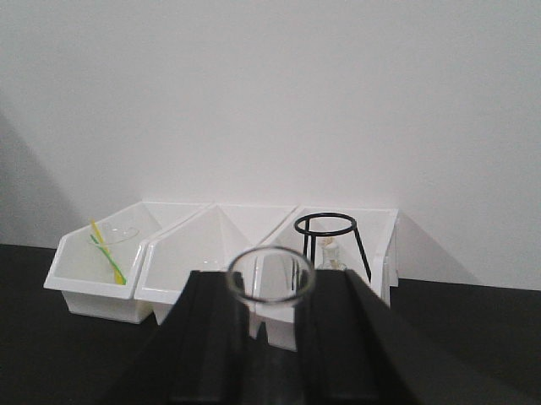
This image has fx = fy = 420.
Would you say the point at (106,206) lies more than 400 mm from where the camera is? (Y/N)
Y.
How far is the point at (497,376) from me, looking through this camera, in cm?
43.4 cm.
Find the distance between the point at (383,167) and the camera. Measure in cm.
62.4 cm.
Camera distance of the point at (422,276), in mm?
644 mm.
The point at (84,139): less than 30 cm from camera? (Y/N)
N.
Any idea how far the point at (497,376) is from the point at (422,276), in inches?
8.6 in.
